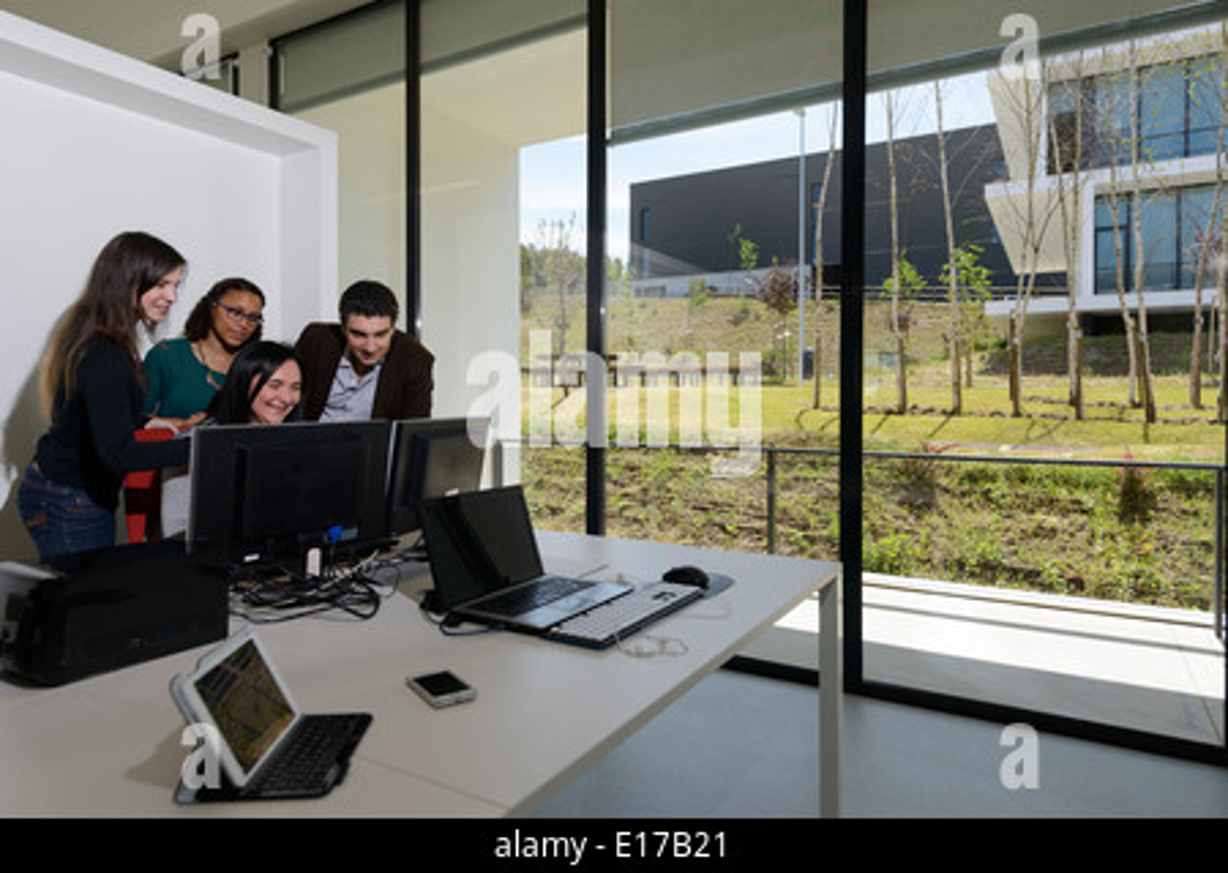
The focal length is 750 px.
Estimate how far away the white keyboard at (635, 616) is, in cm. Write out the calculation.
Edge pixels: (546, 635), (705, 590)
Physical size ≈ 36.0 cm
Size in the image = sqrt((705 - 546)^2 + (635 - 590)^2) = 165 px
Distance = focal length * physical size / size in the image = 750 * 36.0 / 165 = 163.6 cm
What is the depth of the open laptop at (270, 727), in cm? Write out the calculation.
Edge pixels: (180, 713), (370, 715)
Physical size ≈ 25.5 cm
Size in the image = sqrt((370 - 180)^2 + (715 - 713)^2) = 190 px
Distance = focal length * physical size / size in the image = 750 * 25.5 / 190 = 100.7 cm
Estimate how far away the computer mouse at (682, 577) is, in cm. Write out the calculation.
Edge pixels: (662, 574), (709, 583)
Physical size ≈ 12.3 cm
Size in the image = sqrt((709 - 662)^2 + (583 - 574)^2) = 48 px
Distance = focal length * physical size / size in the image = 750 * 12.3 / 48 = 192.2 cm
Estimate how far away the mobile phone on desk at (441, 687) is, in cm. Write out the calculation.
Edge pixels: (406, 680), (476, 696)
Physical size ≈ 11.8 cm
Size in the image = sqrt((476 - 406)^2 + (696 - 680)^2) = 72 px
Distance = focal length * physical size / size in the image = 750 * 11.8 / 72 = 122.9 cm
